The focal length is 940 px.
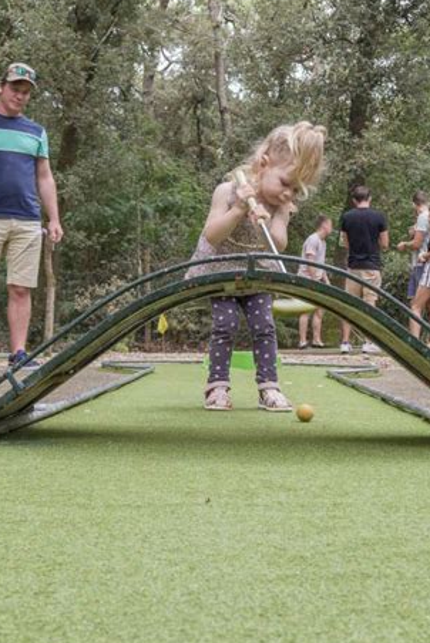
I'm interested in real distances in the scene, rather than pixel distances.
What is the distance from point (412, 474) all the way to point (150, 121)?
1364cm

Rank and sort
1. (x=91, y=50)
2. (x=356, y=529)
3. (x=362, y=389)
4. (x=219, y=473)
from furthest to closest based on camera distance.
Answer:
(x=91, y=50) > (x=362, y=389) > (x=219, y=473) > (x=356, y=529)

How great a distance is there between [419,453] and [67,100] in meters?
11.8

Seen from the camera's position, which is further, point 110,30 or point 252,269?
point 110,30

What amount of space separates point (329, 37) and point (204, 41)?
5780mm

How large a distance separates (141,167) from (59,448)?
42.3 feet

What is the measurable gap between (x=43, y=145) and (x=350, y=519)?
373 centimetres

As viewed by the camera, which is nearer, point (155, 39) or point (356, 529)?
point (356, 529)

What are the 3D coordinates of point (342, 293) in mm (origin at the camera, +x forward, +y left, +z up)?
(2628, -358, 78)

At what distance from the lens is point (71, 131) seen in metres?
14.1

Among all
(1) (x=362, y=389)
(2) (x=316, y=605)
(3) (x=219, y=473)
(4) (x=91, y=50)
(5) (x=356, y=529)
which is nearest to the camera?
(2) (x=316, y=605)

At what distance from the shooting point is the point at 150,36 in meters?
15.1

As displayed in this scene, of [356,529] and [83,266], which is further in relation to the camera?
[83,266]

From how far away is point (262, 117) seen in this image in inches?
605

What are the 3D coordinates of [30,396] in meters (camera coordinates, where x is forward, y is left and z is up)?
(3.18, 0.62, -0.25)

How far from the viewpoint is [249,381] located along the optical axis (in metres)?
6.19

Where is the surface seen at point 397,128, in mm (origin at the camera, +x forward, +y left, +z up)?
(15056, -2980, 3138)

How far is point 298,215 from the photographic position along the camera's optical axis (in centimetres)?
1591

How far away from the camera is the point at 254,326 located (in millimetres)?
4000

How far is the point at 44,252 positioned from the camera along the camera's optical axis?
44.2 ft

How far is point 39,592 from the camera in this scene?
1.38 metres

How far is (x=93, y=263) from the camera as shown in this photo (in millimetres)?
16101

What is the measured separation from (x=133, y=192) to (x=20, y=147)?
1104cm
